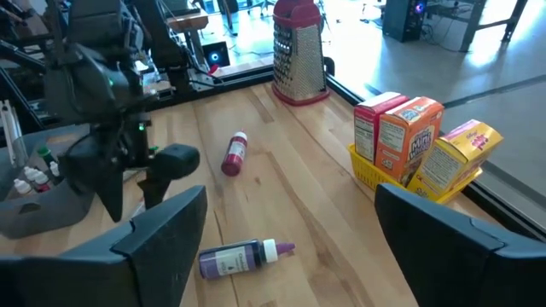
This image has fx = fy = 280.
Taking the point where the gripper's fingers meet when closed as the origin, give the x, y, z location of the small red-capped bottle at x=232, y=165 in cm along the camera axes, x right, y up, z backward.
Answer:
(-7.7, -0.6, -37.0)
